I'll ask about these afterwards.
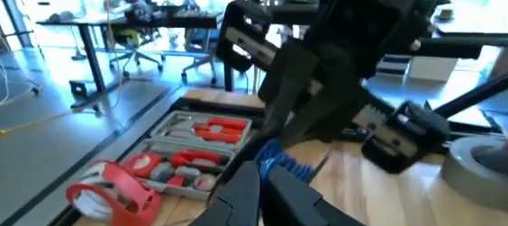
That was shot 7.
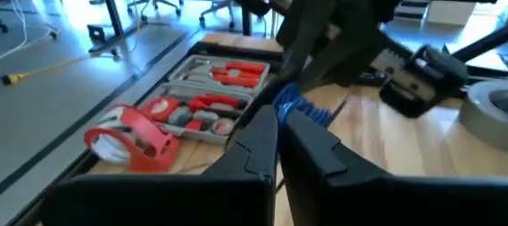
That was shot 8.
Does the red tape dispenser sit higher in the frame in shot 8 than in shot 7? yes
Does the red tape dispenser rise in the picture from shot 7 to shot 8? yes
